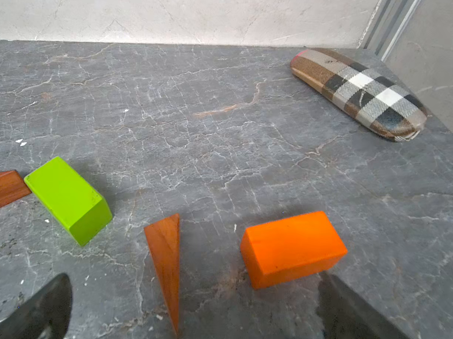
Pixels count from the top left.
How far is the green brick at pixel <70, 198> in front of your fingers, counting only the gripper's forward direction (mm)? 79 mm along the approach axis.
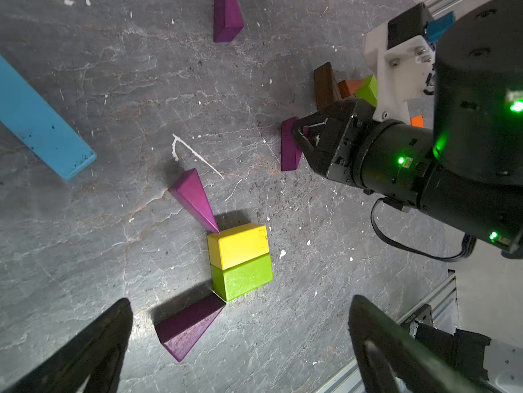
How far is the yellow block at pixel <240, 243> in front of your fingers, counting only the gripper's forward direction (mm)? 113 mm along the approach axis.
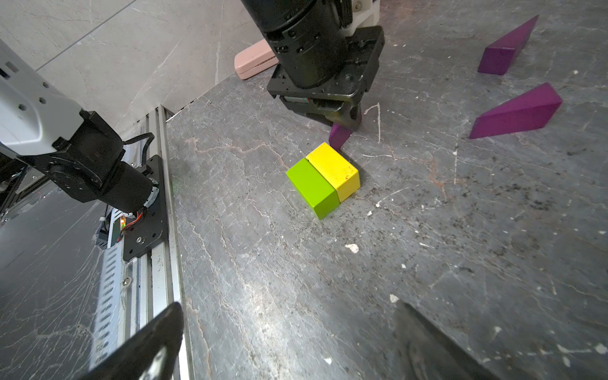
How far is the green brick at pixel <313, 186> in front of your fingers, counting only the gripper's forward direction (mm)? 143 mm along the approach axis.
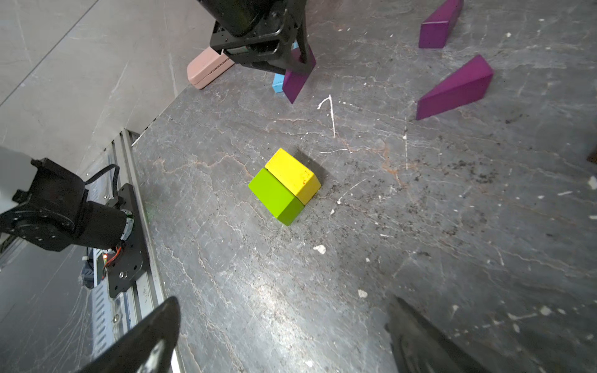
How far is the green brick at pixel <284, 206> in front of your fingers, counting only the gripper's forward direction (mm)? 125 mm along the approach axis.
